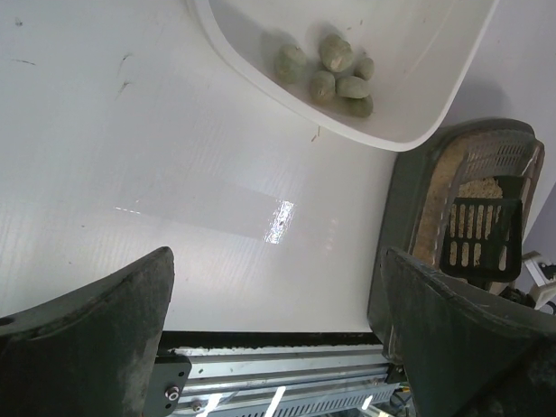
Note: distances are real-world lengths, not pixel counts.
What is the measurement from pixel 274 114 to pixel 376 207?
204 millimetres

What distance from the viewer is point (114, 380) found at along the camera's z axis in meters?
0.097

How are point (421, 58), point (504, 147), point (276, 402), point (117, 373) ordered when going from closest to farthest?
1. point (117, 373)
2. point (421, 58)
3. point (504, 147)
4. point (276, 402)

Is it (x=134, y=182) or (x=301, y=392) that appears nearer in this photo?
(x=134, y=182)

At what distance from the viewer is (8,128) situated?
0.228m

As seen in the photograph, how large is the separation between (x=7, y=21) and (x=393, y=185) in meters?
0.396

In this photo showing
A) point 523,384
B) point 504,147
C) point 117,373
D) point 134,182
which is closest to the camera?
point 523,384

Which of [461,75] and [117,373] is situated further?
[461,75]

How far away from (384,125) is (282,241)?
0.162 meters

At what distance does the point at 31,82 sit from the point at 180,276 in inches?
7.61

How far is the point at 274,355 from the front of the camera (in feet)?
1.468

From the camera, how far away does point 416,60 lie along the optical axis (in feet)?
1.201

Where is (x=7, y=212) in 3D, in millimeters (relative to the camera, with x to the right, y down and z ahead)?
(-187, 3, 243)

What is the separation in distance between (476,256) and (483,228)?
0.135ft

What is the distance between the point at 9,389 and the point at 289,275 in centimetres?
36.0

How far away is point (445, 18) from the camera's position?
1.155ft

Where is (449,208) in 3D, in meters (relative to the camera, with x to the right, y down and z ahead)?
(0.193, 0.000, 0.394)

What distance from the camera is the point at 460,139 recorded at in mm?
387

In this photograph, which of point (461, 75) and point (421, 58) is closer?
point (461, 75)

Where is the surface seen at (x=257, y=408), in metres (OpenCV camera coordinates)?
(-0.027, 0.267, 0.464)

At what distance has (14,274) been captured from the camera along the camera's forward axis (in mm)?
258

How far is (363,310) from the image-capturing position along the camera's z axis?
0.523 meters

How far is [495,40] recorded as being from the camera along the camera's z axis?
1.563ft
